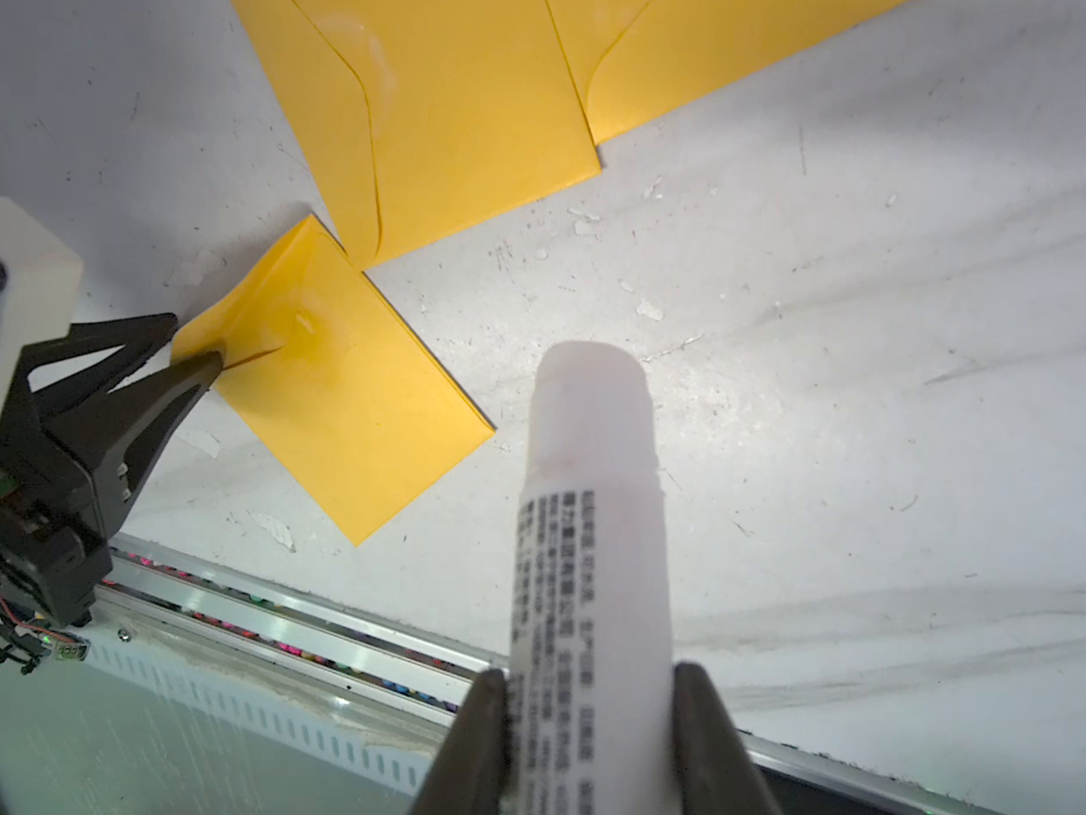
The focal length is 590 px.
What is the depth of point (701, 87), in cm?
17.8
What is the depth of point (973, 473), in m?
0.199
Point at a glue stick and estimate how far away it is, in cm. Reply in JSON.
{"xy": [591, 793], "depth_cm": 7.0}
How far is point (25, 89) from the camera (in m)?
0.253
